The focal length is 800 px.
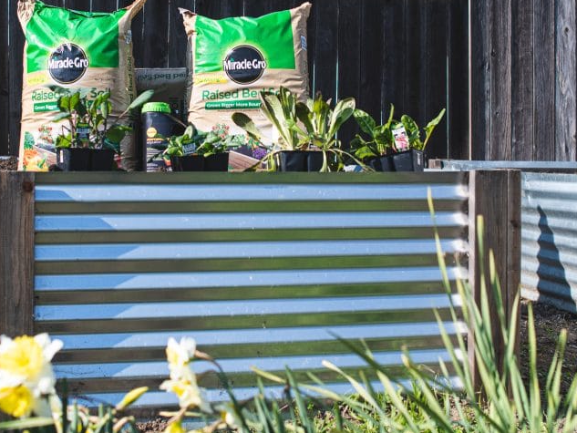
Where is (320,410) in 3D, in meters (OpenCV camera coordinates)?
(0.07, 0.43, 1.78)

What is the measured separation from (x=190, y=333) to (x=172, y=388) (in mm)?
836

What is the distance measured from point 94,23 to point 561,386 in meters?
1.75

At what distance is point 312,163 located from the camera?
202 cm

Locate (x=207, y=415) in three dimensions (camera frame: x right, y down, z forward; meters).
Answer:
(-0.08, 0.21, 0.84)

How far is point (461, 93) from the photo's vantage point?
15.4ft

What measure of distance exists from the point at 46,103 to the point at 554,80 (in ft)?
11.2

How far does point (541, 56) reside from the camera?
482 cm

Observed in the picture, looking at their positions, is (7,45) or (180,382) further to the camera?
(7,45)

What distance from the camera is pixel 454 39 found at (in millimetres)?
4697

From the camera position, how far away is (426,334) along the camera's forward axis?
5.87 ft

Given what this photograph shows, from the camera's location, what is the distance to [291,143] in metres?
2.08

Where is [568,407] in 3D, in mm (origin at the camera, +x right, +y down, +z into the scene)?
(318, 216, 922)

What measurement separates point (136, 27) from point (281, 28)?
1.61 m

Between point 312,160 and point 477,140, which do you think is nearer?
point 312,160

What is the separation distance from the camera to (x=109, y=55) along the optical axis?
8.06 ft

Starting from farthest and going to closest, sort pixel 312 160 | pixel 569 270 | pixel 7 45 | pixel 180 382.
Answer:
pixel 7 45, pixel 569 270, pixel 312 160, pixel 180 382

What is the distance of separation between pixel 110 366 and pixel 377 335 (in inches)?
22.4

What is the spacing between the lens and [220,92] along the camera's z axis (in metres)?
2.66

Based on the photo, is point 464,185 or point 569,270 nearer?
point 464,185

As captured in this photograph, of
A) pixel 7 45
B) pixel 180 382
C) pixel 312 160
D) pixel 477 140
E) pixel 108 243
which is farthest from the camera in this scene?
pixel 477 140

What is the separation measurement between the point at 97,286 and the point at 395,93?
128 inches

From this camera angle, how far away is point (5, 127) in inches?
157
